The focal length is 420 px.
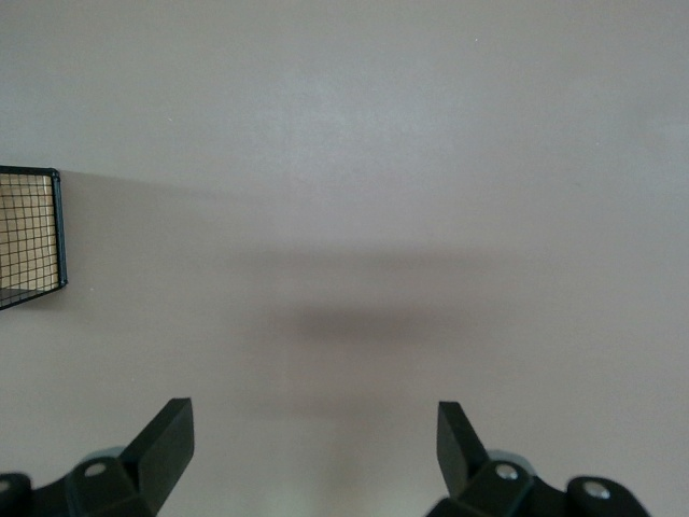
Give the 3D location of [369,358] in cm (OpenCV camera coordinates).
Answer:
(3.1, 13.6, 57.8)

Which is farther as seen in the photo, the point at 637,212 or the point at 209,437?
the point at 209,437

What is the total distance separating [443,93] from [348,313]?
30.7cm

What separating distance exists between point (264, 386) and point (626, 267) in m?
0.517

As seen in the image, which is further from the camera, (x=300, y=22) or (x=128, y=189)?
(x=128, y=189)

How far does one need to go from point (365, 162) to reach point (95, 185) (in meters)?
0.354

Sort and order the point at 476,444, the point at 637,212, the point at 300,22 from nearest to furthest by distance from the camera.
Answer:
the point at 476,444 → the point at 300,22 → the point at 637,212

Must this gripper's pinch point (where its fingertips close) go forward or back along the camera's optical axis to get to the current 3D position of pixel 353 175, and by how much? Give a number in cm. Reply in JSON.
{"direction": "forward", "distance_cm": 36.9}

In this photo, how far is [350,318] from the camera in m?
0.567

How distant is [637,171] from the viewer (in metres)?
0.526

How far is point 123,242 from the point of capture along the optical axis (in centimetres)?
55.3

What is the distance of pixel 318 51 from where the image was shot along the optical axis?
1.659 feet

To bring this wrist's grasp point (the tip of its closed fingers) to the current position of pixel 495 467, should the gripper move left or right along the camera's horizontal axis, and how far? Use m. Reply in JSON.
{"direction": "right", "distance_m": 0.049}

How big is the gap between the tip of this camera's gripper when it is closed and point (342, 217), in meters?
0.396

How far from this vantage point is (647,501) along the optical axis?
24.11 inches

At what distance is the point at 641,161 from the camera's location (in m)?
0.523

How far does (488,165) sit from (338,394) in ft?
1.213

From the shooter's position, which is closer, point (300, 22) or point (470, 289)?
point (300, 22)

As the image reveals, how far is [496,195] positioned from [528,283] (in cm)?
12.7

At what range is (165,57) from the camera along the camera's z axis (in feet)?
1.672

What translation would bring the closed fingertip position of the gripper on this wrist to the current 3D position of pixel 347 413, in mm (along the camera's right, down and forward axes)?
(11, 158, 430)

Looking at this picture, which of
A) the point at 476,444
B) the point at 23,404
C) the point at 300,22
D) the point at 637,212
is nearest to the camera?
the point at 476,444

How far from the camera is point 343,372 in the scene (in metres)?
0.582

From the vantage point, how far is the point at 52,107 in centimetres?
52.2

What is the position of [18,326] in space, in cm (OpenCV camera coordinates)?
(-45.9, 9.3, 57.6)

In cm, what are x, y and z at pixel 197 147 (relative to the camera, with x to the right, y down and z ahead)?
(-19.1, -14.4, 52.9)

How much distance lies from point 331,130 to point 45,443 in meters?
0.612
